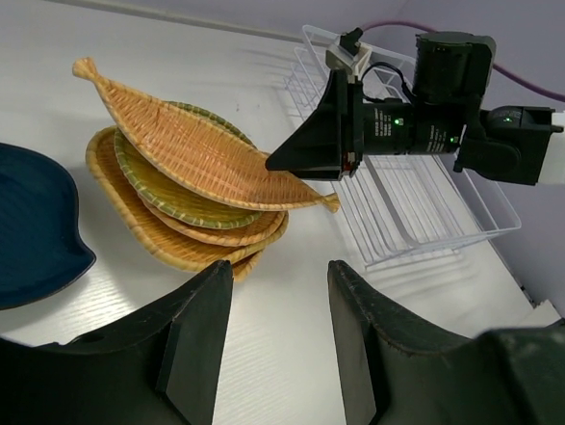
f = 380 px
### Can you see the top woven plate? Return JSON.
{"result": true}

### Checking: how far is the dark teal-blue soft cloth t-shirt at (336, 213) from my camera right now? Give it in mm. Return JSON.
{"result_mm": null}

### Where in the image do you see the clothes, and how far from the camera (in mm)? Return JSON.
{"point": null, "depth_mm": null}

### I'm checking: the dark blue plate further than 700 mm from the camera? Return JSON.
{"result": false}

